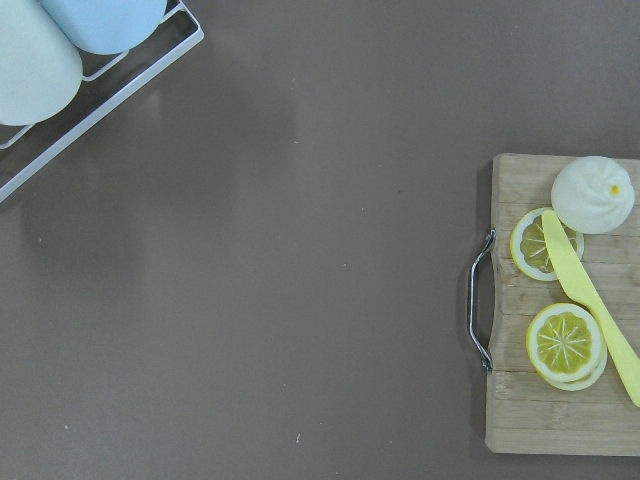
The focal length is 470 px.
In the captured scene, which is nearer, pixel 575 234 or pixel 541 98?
pixel 575 234

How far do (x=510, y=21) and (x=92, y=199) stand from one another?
1.249 feet

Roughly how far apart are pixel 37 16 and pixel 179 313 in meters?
0.225

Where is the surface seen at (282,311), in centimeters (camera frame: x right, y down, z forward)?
(-3.1, 5.6, 38.1)

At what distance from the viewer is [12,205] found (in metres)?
0.380

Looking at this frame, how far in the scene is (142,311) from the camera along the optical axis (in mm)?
379

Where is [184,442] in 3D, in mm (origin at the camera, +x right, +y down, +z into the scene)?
(-110, 161, 376)

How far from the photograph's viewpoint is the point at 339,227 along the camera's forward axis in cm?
38.5

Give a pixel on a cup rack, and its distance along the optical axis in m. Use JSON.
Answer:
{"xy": [112, 103], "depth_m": 0.378}

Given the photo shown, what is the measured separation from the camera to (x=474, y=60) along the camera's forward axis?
15.45 inches

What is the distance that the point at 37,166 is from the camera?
0.377m

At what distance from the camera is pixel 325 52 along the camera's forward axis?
1.279 ft

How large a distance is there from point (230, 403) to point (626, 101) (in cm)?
41.8

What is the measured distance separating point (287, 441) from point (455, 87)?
324 mm

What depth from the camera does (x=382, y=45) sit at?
0.391 m

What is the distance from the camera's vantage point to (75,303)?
0.378 m
